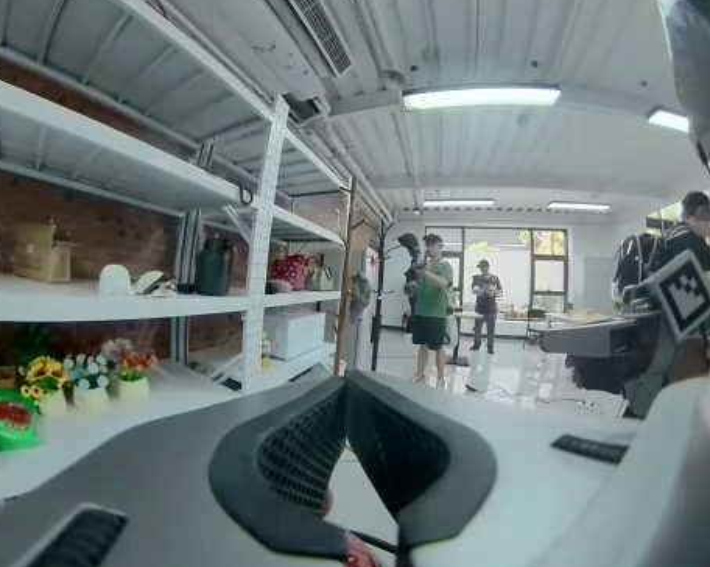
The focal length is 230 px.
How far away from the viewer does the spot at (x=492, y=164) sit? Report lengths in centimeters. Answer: 291.6 centimeters
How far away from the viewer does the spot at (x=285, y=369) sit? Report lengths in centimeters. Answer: 125.9 centimeters
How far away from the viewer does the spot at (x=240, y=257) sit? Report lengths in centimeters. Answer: 163.1 centimeters
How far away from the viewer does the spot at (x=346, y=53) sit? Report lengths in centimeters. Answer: 120.5 centimeters
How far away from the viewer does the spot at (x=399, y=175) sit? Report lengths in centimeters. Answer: 359.5 centimeters
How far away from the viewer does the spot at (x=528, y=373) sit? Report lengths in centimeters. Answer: 283.9 centimeters
